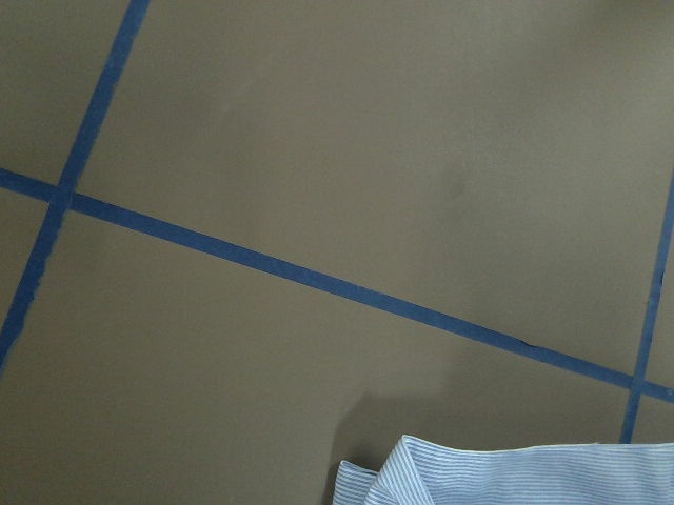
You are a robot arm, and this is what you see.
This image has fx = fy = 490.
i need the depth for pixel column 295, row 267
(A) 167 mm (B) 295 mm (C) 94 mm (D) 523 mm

B

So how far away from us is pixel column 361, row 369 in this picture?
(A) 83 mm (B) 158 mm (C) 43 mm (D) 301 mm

D

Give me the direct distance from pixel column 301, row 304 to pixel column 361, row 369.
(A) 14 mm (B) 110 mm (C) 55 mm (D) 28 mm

C

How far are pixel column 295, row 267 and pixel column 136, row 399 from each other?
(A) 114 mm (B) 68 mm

A

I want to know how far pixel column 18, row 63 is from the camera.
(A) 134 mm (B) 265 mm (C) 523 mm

B

